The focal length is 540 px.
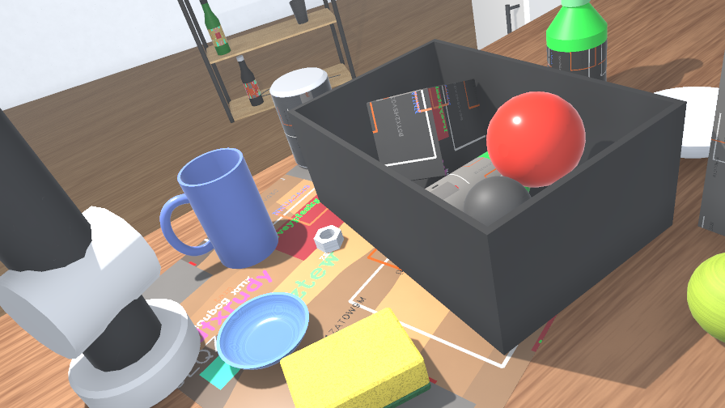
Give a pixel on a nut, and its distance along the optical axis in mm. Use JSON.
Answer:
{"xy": [328, 239], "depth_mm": 546}

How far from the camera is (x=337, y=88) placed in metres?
0.578

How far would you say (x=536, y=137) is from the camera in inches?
16.29

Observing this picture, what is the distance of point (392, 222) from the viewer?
1.515 feet

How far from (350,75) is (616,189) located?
2200 mm

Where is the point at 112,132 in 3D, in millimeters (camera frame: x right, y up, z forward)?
(-1251, 359, 2686)

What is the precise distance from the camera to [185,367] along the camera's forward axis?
45.6 cm

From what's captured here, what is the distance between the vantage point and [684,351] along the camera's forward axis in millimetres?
371

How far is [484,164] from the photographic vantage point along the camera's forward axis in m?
0.492

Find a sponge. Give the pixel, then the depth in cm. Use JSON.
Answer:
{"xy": [358, 367], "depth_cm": 38.3}

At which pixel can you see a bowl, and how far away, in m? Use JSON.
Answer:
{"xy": [263, 331], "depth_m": 0.478}

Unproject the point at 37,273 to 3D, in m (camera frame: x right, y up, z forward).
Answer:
(-0.229, -0.049, 0.377)

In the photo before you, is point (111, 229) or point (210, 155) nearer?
point (111, 229)

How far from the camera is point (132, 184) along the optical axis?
7.103ft

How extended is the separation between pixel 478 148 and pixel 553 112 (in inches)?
6.33

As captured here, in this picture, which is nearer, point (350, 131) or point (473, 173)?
point (473, 173)

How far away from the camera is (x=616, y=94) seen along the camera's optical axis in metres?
0.442

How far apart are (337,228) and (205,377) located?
0.191 metres

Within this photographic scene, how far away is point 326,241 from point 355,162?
0.112m

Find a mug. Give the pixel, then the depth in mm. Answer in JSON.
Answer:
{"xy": [223, 210], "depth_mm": 521}

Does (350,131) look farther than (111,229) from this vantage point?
Yes
